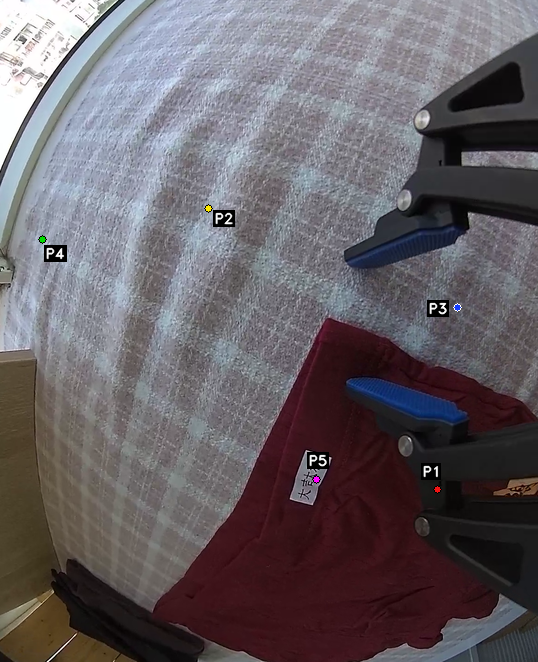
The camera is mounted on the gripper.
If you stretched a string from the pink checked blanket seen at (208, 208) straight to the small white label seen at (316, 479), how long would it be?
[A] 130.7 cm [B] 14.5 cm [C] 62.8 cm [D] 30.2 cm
B

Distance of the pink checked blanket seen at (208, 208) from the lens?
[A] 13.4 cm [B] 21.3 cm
A

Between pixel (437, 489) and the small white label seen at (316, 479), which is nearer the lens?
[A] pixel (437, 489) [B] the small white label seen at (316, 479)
A

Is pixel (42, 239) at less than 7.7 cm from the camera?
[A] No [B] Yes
A

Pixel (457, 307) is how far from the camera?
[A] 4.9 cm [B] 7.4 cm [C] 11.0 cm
C

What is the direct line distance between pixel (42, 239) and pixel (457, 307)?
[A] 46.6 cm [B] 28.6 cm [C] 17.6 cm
B

